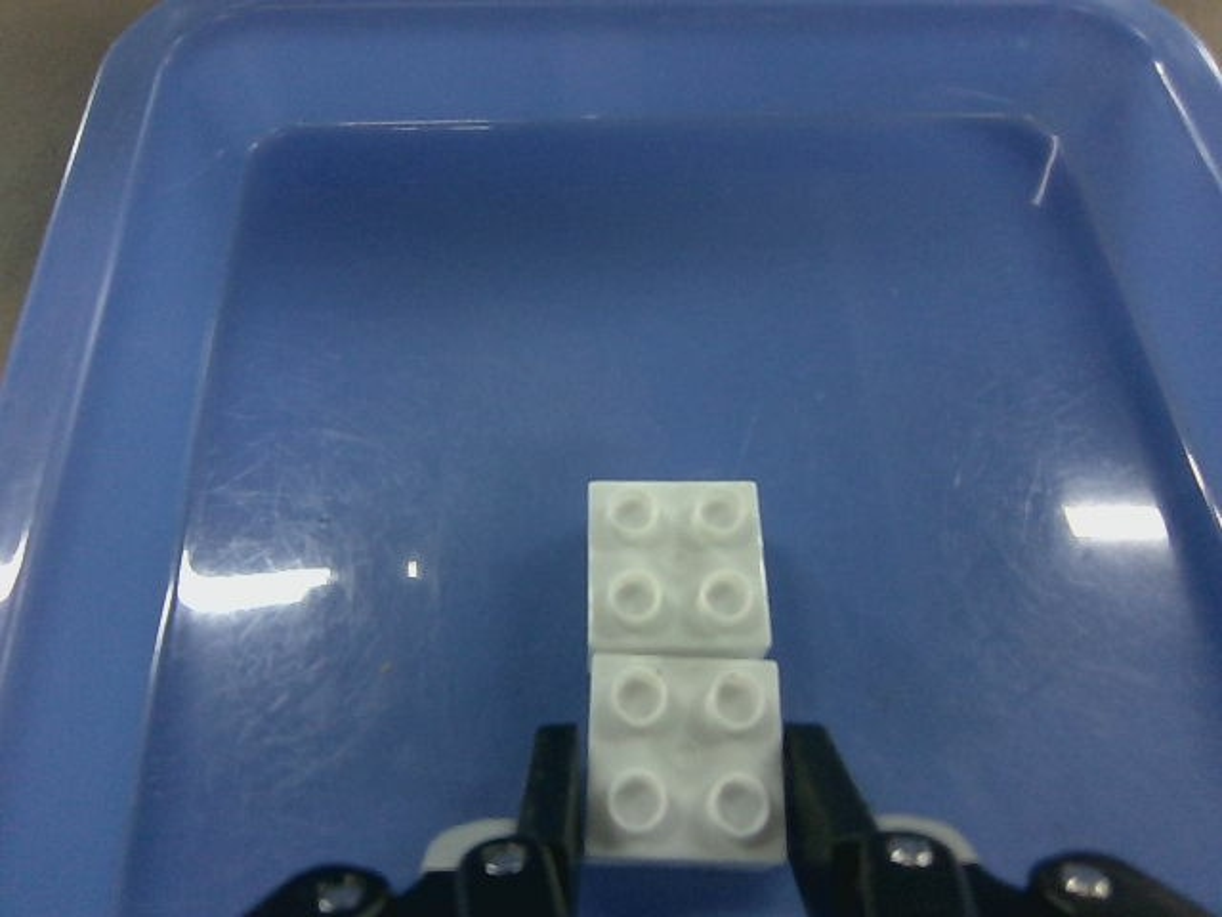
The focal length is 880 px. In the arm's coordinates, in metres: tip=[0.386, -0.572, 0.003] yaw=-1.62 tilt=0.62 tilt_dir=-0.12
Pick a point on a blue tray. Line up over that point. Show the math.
Blue tray: pixel (396, 272)
Where the gripper would land: (682, 784)
Gap right in the picture ≈ -0.065 m
Gap up in the picture ≈ 0.118 m
Picture right, in the arm's axes = (cos(yaw), sin(yaw)) = (cos(-1.62), sin(-1.62)) = (-0.049, -0.999)
Picture up, in the arm's axes = (-sin(yaw), cos(yaw)) = (0.999, -0.049)
Move = gap right × picture right + gap up × picture up = -0.065 × (-0.049, -0.999) + 0.118 × (0.999, -0.049) = (0.121, 0.059) m
Goal = tip + move = (0.386, -0.572) + (0.121, 0.059) = (0.507, -0.513) m
Distance to move = √(0.121² + 0.059²) = 0.135 m
Lined up before moving (within 0.02 m)? 0.135 ≥ 0.02, so no
